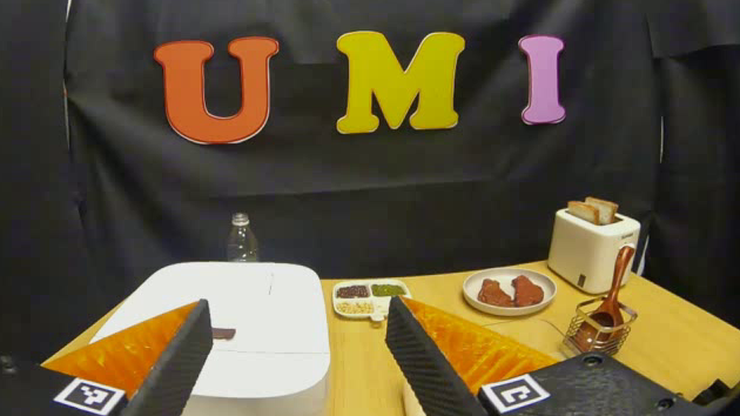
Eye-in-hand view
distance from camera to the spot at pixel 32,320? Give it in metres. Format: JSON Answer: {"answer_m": 0.628}
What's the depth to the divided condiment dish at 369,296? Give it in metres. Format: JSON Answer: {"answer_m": 0.737}
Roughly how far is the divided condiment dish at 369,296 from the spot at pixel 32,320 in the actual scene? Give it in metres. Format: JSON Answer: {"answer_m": 0.848}
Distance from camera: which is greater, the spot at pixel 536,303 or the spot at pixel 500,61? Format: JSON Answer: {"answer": "spot at pixel 500,61"}
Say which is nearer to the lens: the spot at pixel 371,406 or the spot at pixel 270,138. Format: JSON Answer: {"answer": "spot at pixel 371,406"}
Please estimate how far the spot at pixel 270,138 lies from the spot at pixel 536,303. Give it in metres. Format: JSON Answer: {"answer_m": 0.726}
